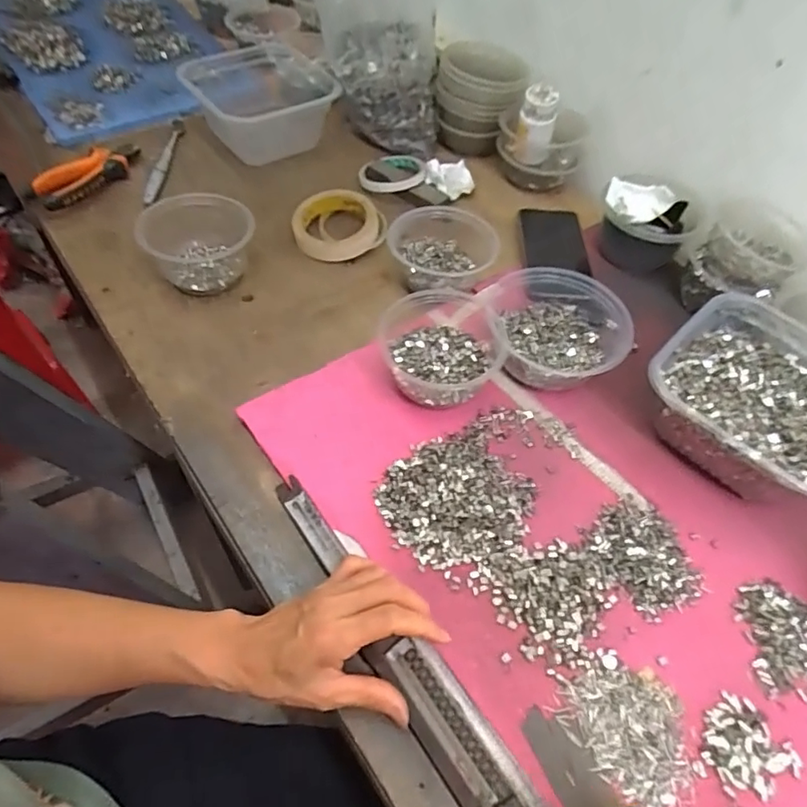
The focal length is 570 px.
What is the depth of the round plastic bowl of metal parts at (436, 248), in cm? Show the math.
Opposite edges: (386, 244), (500, 244)
True size across the line of sight ≈ 12.6 cm
Size in the image = 500 - 386 = 114 px
Depth = focal length · true size / size in the image = 570 · 12.6 / 114 = 63.0 cm
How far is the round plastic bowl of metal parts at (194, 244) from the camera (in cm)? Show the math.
Opposite edges: (134, 233), (254, 233)
True size across the line of sight ≈ 13.0 cm
Size in the image = 254 - 134 = 120 px
Depth = focal length · true size / size in the image = 570 · 13.0 / 120 = 61.8 cm
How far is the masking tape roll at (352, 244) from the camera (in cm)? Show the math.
Opposite edges: (291, 226), (385, 226)
True size across the line of sight ≈ 11.2 cm
Size in the image = 385 - 291 = 94 px
Depth = focal length · true size / size in the image = 570 · 11.2 / 94 = 67.9 cm
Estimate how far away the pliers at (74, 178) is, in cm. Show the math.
Opposite edges: (26, 201), (139, 148)
True size across the line of sight ≈ 15.3 cm
Size in the image = √((139 - 26)² + (201 - 148)²) = 125 px
Depth = focal length · true size / size in the image = 570 · 15.3 / 125 = 69.8 cm
